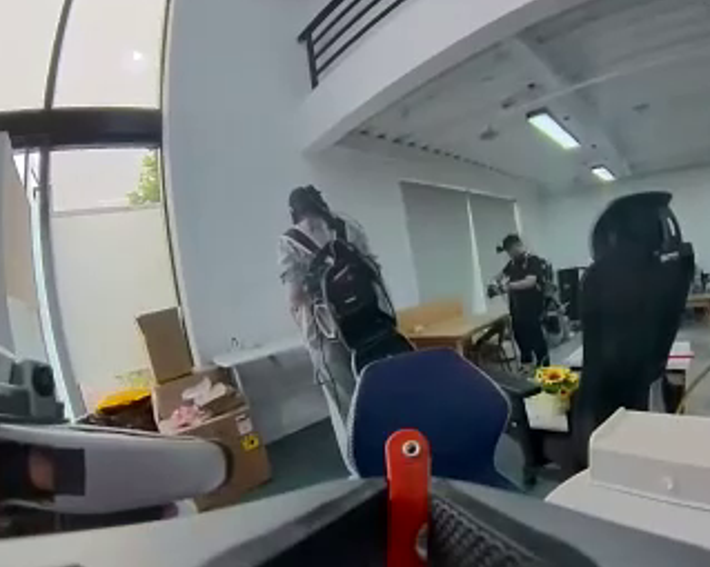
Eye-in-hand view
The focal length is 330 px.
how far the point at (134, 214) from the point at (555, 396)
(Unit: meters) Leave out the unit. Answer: 3.0
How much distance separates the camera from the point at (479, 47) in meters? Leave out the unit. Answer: 1.8
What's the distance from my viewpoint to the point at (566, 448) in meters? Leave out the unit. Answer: 0.8
